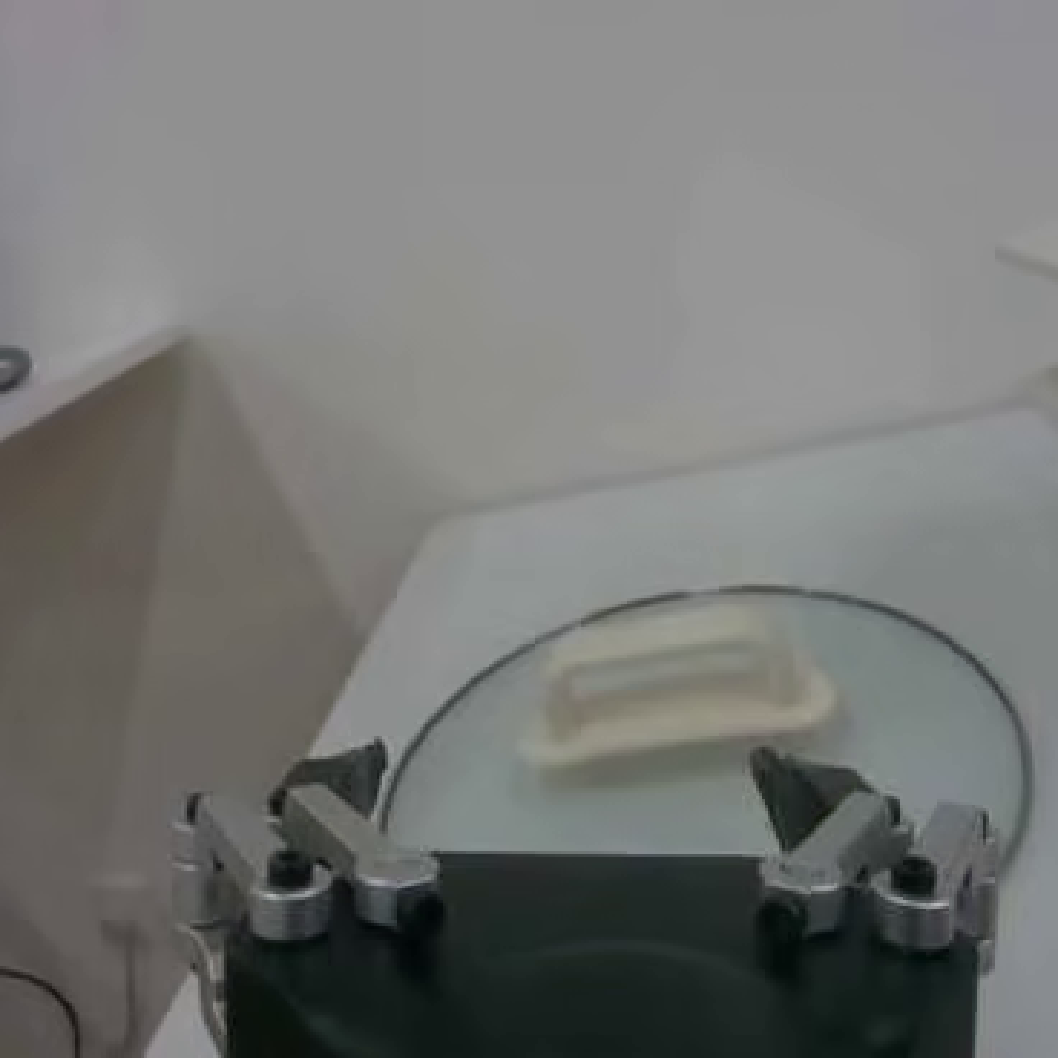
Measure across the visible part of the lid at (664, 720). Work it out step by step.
True span ≈ 28.3 cm
Endpoints: (432, 720), (1019, 720)
Span in pixels = 1019 − 432 = 587 px
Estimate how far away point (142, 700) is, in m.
0.917
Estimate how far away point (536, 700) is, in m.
0.500
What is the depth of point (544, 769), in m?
0.448
